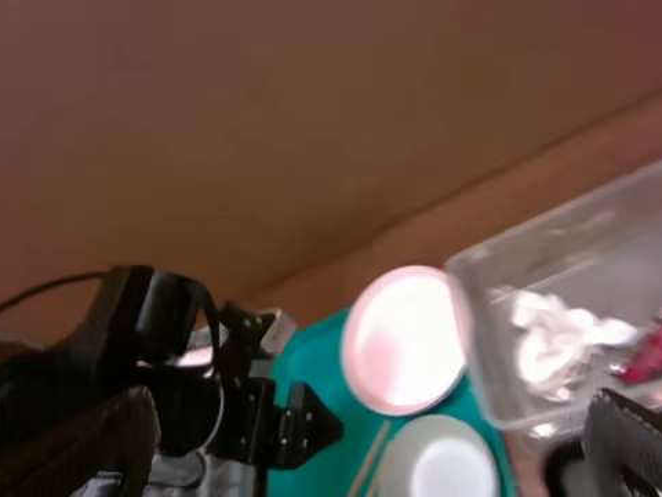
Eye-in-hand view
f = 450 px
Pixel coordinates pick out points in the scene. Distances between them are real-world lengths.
distance from the spot at pixel (454, 80) to the spot at pixel (480, 285) is roughly 0.24 m
The estimated depth of the spot at pixel (480, 285) from the camera is 0.51 m.
From where the picture was taken, the spot at pixel (36, 414) is about 0.27 m away.
In the real scene, the spot at pixel (355, 247) and the spot at pixel (83, 93) are separated by 0.42 m, point to point.
Of the spot at pixel (454, 80) and the spot at pixel (355, 247), the one sitting further away is the spot at pixel (355, 247).
When the spot at pixel (487, 193) and the spot at pixel (83, 93) are compared by camera distance, the farther is the spot at pixel (487, 193).
In this image, the depth of the spot at pixel (411, 231) is roughly 0.68 m.
The actual distance between the spot at pixel (411, 231) and the spot at pixel (36, 414) is close to 0.52 m.
